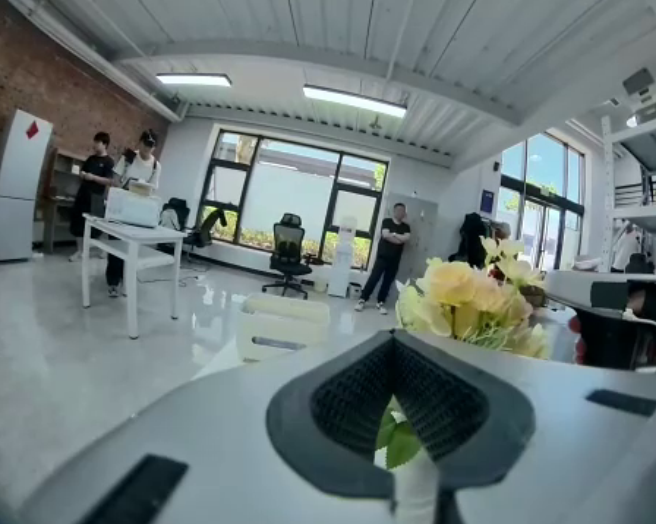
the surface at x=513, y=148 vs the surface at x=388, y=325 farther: the surface at x=513, y=148
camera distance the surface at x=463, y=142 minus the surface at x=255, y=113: -0.78 metres
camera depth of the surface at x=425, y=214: 3.24 metres
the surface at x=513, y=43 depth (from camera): 0.80 metres
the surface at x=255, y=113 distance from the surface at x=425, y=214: 3.54 metres
